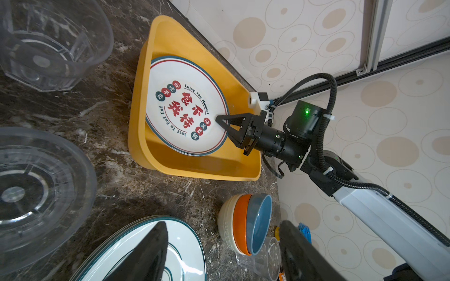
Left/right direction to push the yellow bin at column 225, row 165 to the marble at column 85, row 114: left.
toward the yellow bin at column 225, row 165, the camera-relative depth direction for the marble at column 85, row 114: farther
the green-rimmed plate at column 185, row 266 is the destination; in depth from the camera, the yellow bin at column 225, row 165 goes closer
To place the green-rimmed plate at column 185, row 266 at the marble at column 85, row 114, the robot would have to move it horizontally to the left in the image.
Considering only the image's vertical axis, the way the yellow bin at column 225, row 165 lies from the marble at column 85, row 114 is down.
